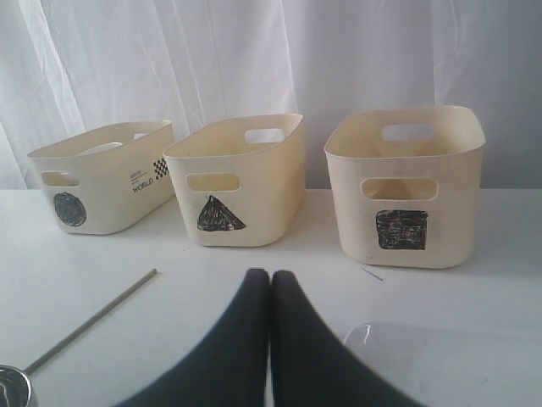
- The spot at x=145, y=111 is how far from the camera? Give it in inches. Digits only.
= 37
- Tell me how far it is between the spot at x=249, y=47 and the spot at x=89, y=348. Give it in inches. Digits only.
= 22
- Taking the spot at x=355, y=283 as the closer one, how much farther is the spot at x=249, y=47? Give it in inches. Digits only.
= 11
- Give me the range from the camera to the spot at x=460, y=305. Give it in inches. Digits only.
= 17
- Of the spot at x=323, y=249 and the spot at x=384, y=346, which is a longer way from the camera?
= spot at x=323, y=249
